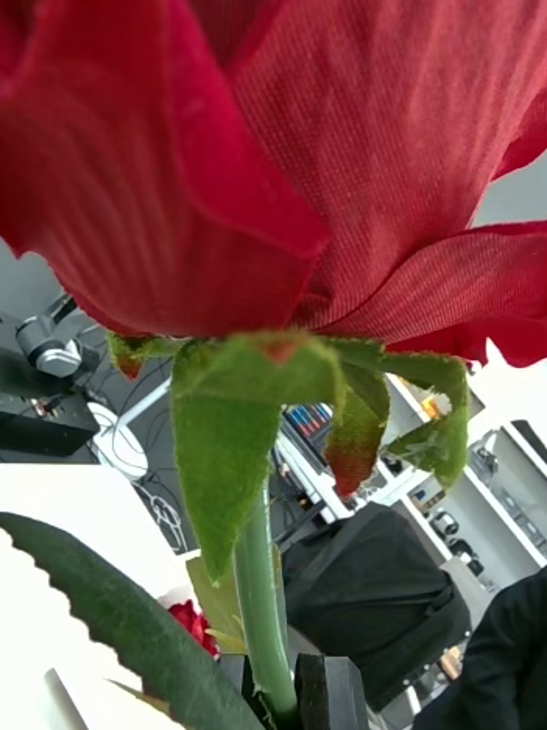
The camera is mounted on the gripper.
Distance to pixel x=496, y=411 exceeds distance to pixel x=78, y=501 by how much (feet)? 13.8 ft
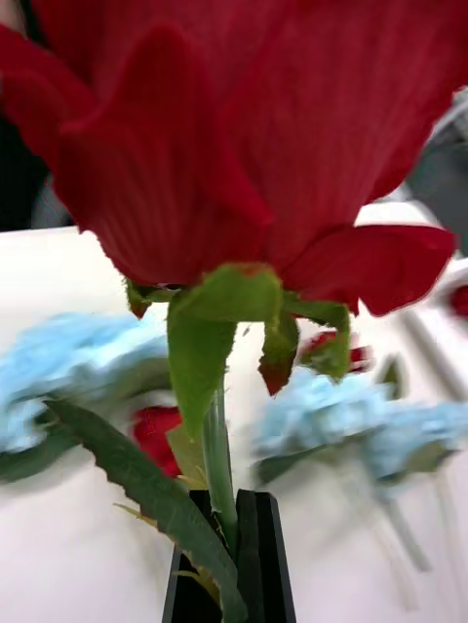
Distance to pixel x=365, y=344 exceeds distance to pixel x=61, y=253 by how much (feet)? 0.7 ft
